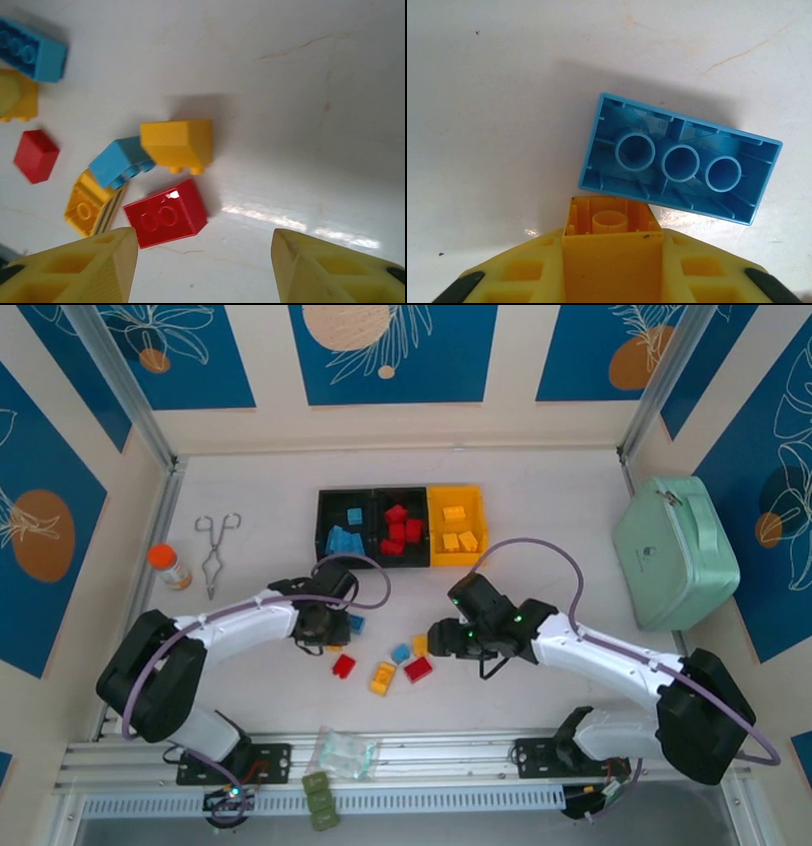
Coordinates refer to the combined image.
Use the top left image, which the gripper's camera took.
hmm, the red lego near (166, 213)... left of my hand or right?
left
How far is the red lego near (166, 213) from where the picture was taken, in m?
0.157 m
